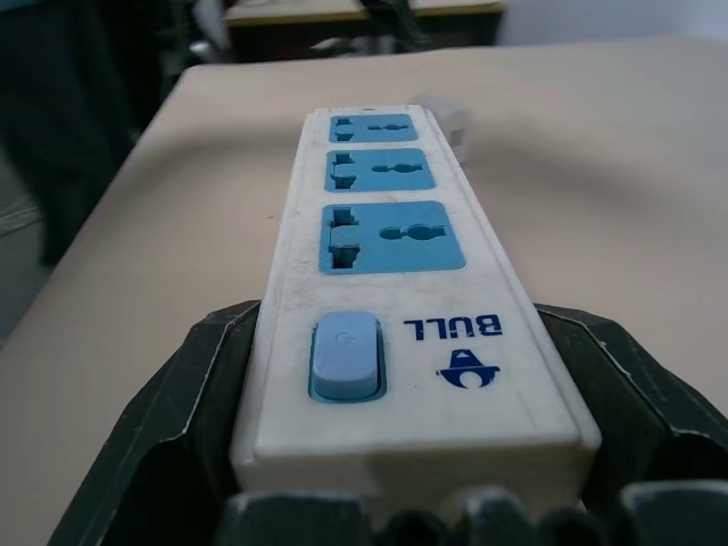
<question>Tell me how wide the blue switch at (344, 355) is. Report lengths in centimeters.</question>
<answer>Maybe 1.1 cm.</answer>
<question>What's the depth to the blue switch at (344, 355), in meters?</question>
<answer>That's 0.069 m.</answer>
